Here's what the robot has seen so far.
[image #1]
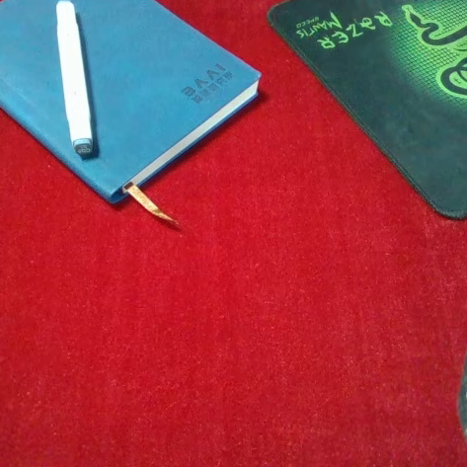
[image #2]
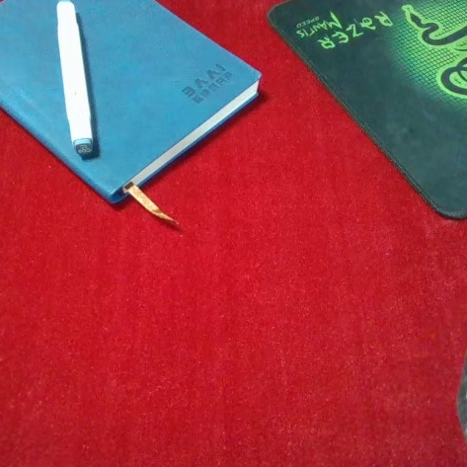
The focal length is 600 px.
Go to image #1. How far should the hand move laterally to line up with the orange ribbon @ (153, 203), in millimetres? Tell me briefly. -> Something like 27 mm to the left.
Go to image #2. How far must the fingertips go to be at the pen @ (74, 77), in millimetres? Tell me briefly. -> About 360 mm from the pen @ (74, 77).
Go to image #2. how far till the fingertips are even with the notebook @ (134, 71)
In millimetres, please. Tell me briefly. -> 367 mm more.
